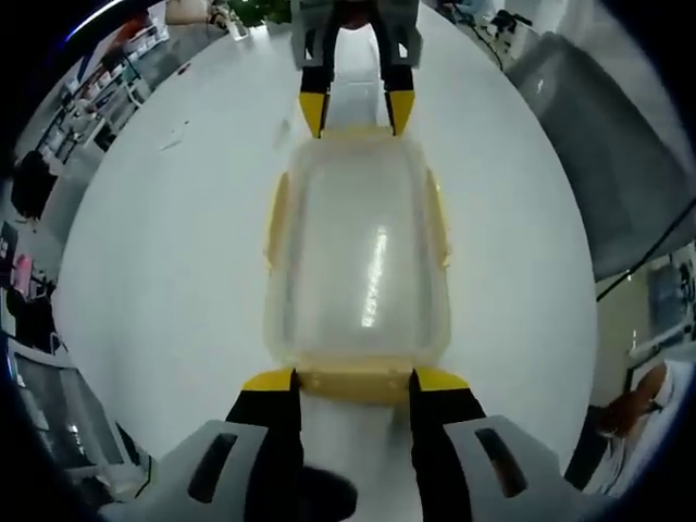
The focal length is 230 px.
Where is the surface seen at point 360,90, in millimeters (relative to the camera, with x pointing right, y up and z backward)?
(9, 229, -247)

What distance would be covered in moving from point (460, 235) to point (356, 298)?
0.325 ft

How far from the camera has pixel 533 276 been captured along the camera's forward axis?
0.514 ft

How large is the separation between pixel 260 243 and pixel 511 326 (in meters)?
0.220

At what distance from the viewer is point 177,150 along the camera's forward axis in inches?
9.97

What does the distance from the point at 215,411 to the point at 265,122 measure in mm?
324

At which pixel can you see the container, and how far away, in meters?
(357, 256), 0.162 meters

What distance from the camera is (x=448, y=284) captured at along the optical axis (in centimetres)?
16.3

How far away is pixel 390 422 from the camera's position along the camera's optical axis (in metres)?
0.135

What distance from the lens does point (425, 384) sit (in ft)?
0.275

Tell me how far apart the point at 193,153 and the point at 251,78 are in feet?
0.671

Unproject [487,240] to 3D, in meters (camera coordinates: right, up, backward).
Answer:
(0.113, 0.018, -0.170)

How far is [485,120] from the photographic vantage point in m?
0.218

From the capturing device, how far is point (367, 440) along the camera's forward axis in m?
0.131

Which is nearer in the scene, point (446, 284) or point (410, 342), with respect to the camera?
point (410, 342)

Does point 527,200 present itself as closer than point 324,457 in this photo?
No

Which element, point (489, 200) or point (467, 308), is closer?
point (467, 308)

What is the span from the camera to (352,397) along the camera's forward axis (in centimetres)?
10.5
